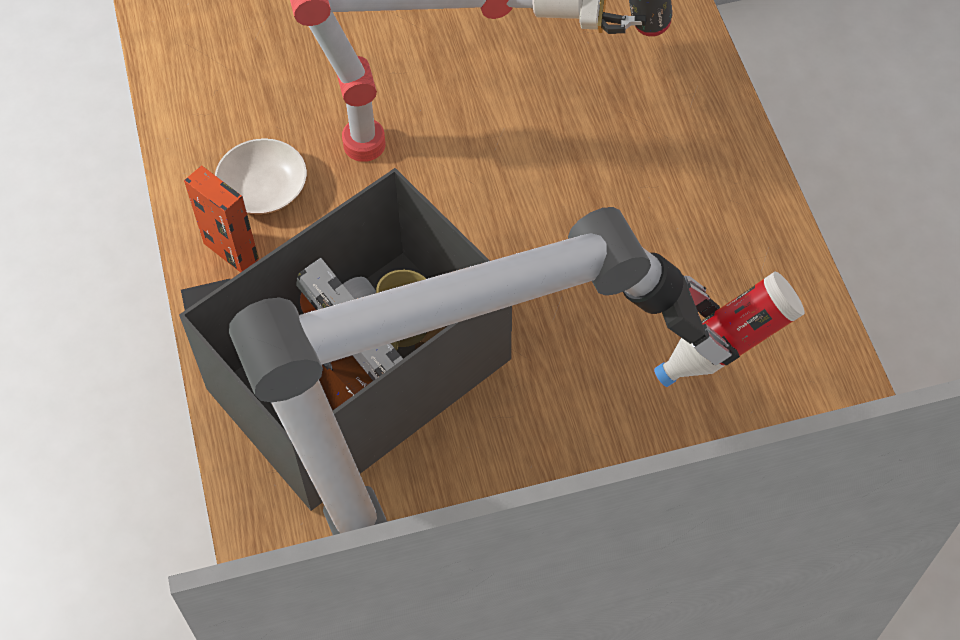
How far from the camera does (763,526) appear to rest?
1878 millimetres

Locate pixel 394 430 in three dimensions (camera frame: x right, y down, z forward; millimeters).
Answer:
(-123, 159, 2099)

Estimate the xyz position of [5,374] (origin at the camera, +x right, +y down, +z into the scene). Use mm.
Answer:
(-959, 110, 2958)

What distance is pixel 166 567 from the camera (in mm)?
2746

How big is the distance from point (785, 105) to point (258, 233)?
1.448m

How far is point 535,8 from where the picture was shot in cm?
229.8

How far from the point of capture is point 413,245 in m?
2.249

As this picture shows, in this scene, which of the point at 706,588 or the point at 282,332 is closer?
the point at 282,332

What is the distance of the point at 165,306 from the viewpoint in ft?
9.958

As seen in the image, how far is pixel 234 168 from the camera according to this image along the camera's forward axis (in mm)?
2385

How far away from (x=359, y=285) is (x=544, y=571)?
586 millimetres

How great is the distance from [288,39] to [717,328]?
3.453 ft

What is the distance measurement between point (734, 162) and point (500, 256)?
16.73 inches

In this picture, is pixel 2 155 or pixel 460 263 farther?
pixel 2 155

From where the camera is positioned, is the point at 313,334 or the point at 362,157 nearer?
the point at 313,334

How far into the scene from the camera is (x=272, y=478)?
212.1cm

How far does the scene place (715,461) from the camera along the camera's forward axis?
1647 mm
